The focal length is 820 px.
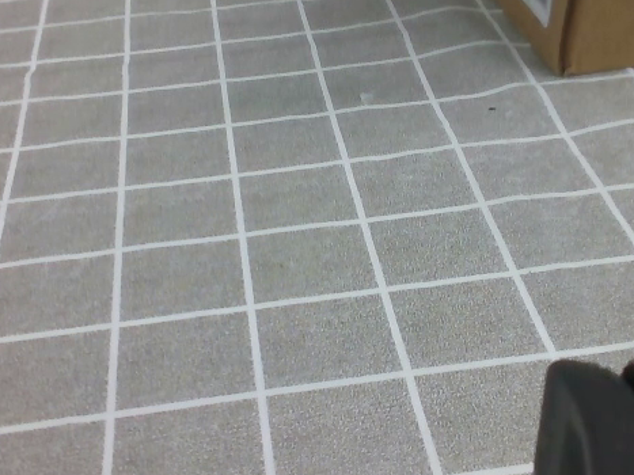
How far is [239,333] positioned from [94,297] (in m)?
0.06

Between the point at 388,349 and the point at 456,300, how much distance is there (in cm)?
3.4

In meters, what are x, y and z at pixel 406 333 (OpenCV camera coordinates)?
(0.031, 0.033, 0.284)

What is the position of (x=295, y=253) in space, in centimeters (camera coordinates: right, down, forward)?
(-0.8, 0.6, 31.6)

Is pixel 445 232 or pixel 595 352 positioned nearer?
pixel 595 352

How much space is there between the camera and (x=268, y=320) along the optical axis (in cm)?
29.1

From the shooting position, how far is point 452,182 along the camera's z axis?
344 mm

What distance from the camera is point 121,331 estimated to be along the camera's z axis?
11.41 inches

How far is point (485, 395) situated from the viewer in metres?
0.26

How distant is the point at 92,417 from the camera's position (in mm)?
263

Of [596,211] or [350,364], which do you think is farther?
[596,211]

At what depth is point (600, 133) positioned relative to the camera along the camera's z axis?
0.36m

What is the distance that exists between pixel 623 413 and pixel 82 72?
0.38 metres

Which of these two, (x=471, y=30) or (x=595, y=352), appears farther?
(x=471, y=30)

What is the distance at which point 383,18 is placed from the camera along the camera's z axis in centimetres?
45.1

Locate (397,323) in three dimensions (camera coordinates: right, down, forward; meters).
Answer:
(0.028, 0.030, 0.287)

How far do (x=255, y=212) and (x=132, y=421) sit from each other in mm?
107

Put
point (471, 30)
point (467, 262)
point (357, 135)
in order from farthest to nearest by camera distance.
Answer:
point (471, 30) → point (357, 135) → point (467, 262)

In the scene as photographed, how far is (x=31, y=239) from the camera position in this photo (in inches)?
12.92

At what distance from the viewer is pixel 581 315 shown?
0.29 meters

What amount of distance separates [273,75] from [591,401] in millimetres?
337

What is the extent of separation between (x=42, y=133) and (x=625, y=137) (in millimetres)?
261

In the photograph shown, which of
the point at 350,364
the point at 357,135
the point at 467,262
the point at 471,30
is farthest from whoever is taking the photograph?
the point at 471,30
